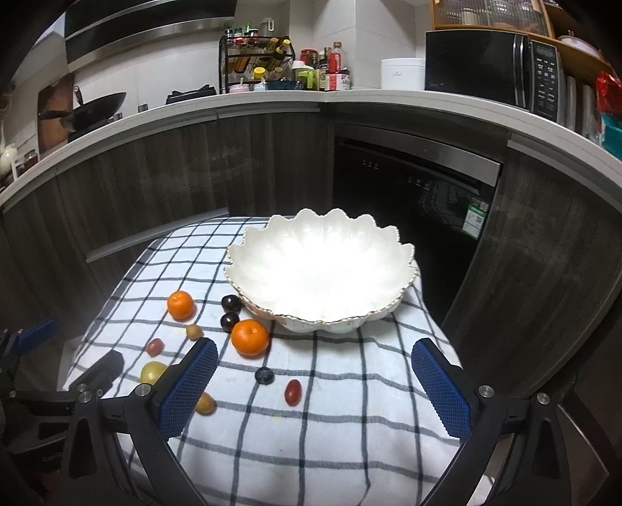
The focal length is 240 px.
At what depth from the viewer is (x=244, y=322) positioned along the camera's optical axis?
11.03 inches

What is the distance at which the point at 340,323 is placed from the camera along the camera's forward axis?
24.4 centimetres

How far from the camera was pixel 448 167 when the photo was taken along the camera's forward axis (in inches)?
17.20

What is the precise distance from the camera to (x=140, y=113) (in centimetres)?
43.4

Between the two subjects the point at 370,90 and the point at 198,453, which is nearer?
the point at 198,453

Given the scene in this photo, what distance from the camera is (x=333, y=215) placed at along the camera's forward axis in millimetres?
463

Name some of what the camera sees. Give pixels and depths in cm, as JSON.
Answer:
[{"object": "white bowl", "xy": [322, 272], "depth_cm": 41.0}]

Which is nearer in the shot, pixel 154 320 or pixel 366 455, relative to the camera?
pixel 366 455

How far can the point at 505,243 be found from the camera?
1.198 ft

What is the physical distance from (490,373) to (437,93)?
66.4cm

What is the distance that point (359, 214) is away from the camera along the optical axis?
80.2 cm

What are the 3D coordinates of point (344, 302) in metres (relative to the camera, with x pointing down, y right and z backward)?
(0.051, 0.045, -0.348)

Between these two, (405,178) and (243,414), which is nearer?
(243,414)

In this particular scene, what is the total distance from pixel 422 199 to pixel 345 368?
1.519 feet

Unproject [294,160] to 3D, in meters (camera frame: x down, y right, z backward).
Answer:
(-0.384, -0.072, -0.797)

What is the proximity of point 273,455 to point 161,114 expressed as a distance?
2.592 feet

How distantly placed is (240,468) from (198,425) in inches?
2.62

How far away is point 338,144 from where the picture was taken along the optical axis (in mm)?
770
